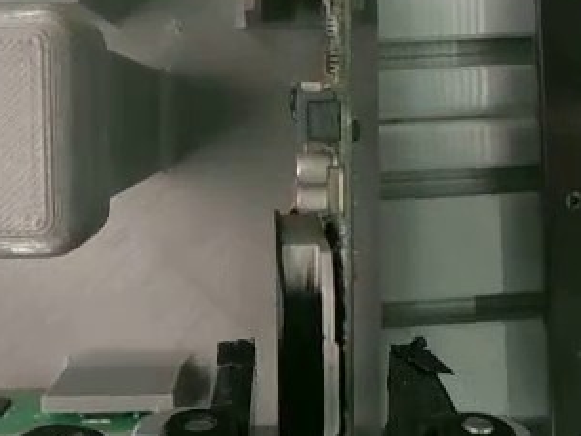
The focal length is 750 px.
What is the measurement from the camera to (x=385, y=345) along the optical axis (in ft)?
0.781

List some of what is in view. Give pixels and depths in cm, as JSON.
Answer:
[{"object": "gpu", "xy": [311, 280], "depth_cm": 15.2}]

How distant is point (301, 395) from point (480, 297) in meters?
0.100

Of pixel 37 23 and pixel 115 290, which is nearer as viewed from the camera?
pixel 37 23

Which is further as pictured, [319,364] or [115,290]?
[115,290]

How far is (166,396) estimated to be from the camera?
20.8 centimetres

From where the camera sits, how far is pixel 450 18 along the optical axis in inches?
8.82

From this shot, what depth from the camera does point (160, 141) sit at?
0.705ft

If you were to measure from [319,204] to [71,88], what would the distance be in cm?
7.8

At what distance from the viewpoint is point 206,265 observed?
0.749ft

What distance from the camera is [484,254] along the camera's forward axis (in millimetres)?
235

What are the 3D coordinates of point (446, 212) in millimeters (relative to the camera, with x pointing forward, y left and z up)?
(233, -48, 2)

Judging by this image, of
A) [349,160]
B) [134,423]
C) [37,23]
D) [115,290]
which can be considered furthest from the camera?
[115,290]

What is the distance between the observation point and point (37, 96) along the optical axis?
0.266 feet

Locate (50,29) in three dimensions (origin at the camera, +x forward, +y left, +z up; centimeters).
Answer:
(8.1, 2.7, 2.1)

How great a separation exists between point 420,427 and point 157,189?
0.131 m

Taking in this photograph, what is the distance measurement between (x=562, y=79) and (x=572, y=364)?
3.29 inches

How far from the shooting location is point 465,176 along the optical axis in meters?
0.231
